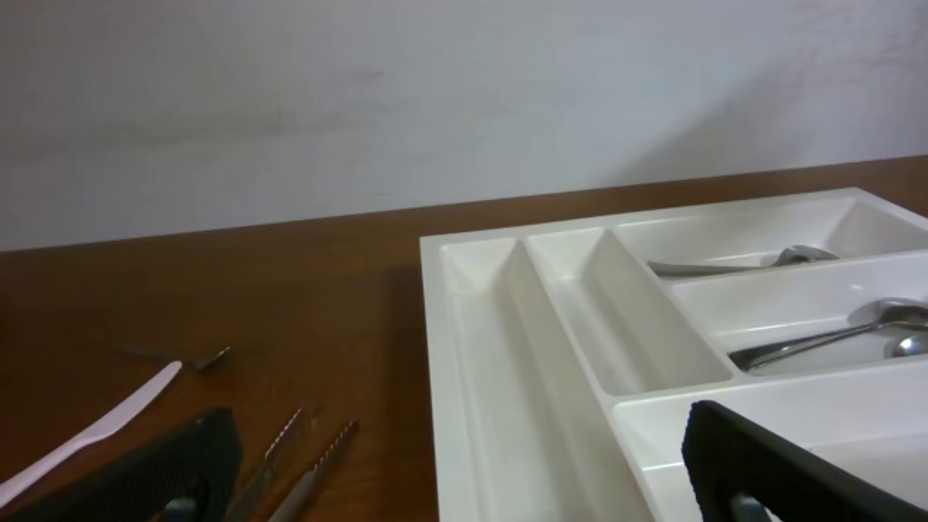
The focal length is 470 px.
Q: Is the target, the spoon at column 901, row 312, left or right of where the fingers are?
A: Right.
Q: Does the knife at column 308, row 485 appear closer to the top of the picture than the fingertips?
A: No.
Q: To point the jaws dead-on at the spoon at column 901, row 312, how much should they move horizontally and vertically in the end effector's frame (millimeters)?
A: Right by 338 mm, down by 122 mm.
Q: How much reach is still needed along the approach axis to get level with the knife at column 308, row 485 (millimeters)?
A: About 119 mm.
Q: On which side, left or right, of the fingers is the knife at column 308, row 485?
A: Left.
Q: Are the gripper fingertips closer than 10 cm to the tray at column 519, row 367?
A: No.
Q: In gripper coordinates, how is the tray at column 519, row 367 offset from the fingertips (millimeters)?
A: Right by 41 mm, down by 154 mm, forward by 212 mm.
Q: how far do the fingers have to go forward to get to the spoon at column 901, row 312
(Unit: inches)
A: About 9.4 in.
